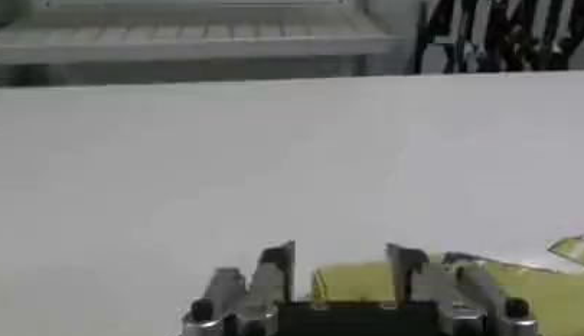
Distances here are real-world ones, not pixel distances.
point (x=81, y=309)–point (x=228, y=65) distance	1137 mm.
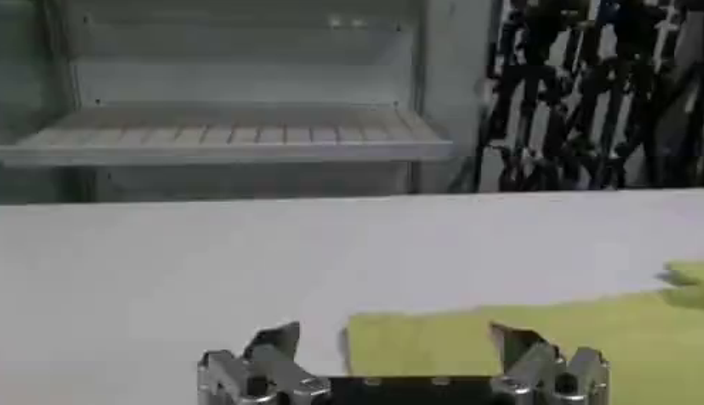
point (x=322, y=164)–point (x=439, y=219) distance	850 mm.
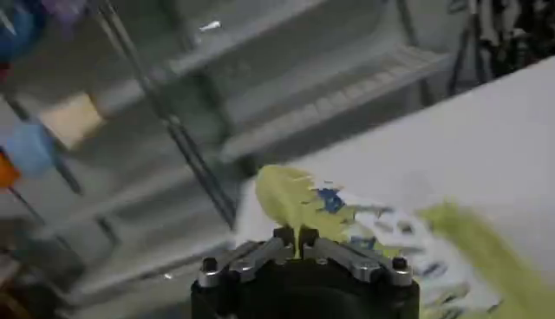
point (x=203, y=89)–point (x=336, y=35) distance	651 mm.
